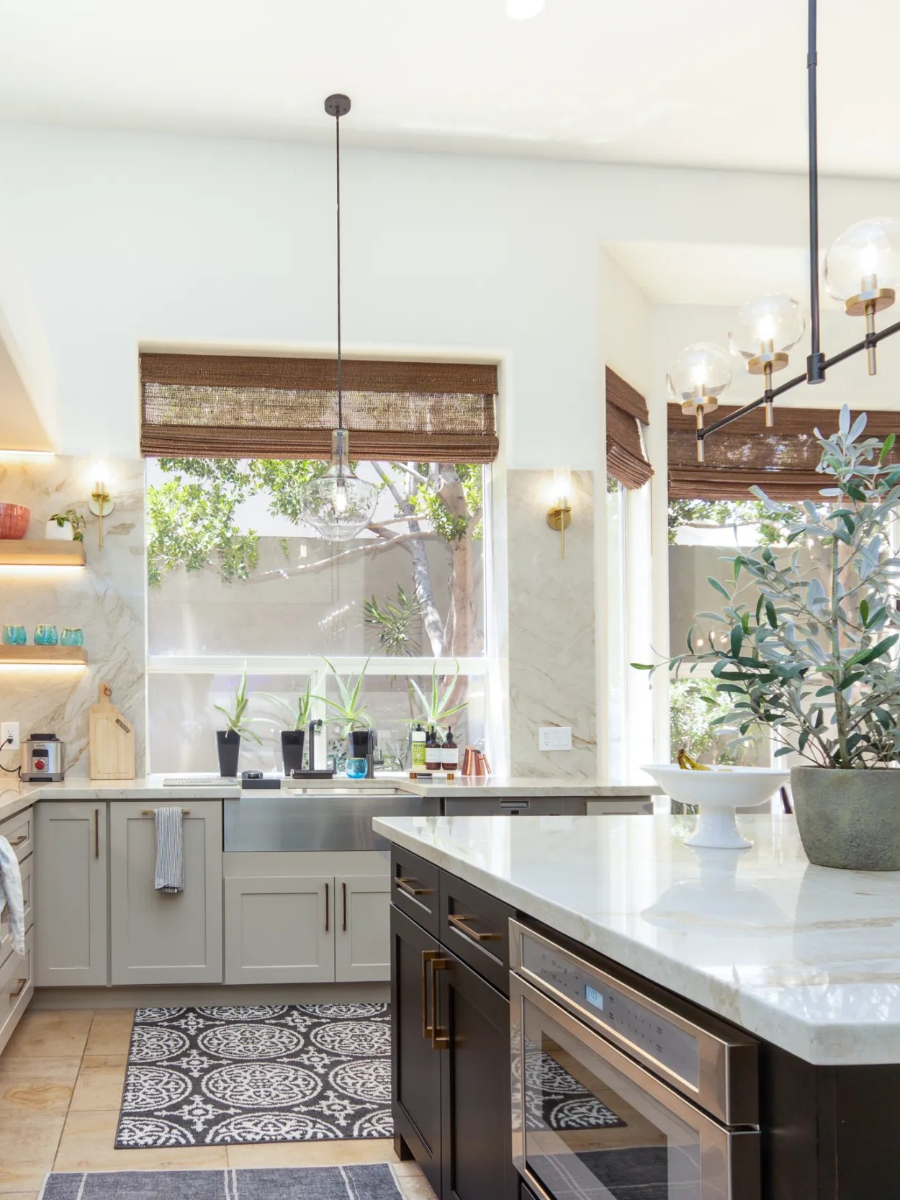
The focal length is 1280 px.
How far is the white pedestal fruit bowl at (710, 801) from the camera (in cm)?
226.6
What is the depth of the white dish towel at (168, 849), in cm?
483.2
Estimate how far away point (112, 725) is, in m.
5.234
